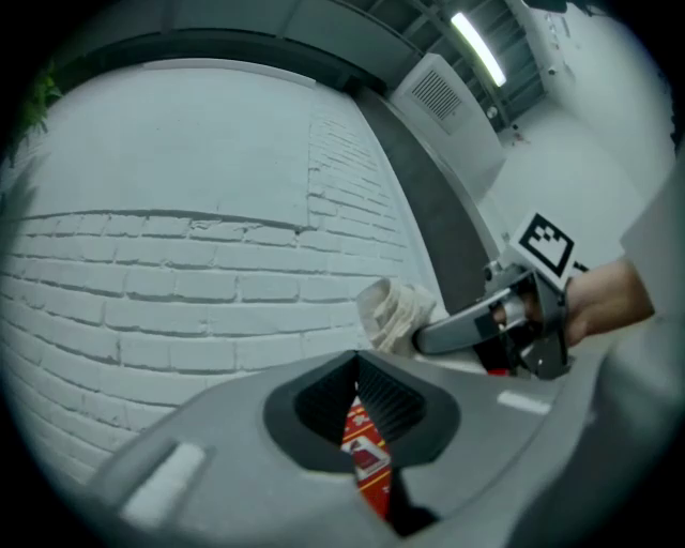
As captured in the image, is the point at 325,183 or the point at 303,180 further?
the point at 325,183

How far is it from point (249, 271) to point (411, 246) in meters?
0.546

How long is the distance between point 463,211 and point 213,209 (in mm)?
723

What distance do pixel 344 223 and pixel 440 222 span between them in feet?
1.199

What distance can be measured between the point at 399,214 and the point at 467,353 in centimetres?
62.9

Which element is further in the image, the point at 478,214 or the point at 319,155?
the point at 478,214

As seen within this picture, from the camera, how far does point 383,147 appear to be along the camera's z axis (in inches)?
32.03

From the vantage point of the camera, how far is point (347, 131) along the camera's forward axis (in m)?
0.766

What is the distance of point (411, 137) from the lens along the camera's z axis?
0.637 m

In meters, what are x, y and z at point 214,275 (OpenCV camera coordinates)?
(-0.253, 0.007, 0.256)

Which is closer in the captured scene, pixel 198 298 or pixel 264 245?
pixel 198 298

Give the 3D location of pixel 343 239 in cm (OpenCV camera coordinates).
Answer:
(-1.2, -9.2, 44.8)

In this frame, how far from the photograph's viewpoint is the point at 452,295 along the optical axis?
0.497 m

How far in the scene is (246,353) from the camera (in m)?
0.240

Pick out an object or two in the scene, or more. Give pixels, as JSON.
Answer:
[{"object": "red box", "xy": [369, 476]}]

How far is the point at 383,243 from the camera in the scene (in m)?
0.532

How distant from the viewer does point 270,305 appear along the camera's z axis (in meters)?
0.294

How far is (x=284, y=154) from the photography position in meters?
0.453
